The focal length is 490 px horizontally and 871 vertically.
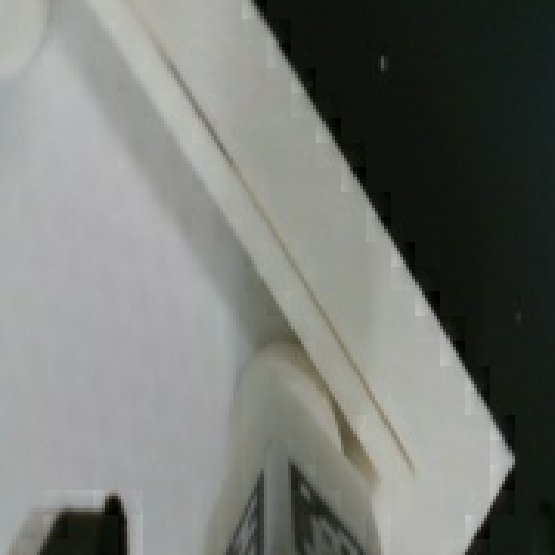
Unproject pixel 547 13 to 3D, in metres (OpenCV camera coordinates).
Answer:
(0.084, -0.046, 0.151)

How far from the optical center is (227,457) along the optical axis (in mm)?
158

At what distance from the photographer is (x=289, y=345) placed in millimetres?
150

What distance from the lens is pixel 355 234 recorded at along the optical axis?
4.95 inches

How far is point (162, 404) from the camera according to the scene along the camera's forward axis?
156 millimetres

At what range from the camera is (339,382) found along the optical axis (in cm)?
13.0

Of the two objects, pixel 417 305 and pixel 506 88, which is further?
pixel 506 88

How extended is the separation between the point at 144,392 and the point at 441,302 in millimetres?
97

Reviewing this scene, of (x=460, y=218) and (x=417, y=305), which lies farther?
(x=460, y=218)

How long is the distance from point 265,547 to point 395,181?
9.4cm

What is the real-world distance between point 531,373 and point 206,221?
0.111 meters

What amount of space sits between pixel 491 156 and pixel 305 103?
69mm

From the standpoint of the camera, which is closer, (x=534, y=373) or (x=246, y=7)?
(x=246, y=7)

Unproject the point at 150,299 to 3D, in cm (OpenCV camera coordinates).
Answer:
(-3.9, 0.4, 15.3)

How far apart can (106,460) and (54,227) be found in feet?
0.143

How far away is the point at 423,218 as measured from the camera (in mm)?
156

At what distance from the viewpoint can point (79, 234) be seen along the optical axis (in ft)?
0.494

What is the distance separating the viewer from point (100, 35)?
145 mm

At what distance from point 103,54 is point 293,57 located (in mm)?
56

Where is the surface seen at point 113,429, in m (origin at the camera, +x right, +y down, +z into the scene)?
(-0.052, 0.027, 0.156)

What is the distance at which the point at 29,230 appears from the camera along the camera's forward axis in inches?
5.92
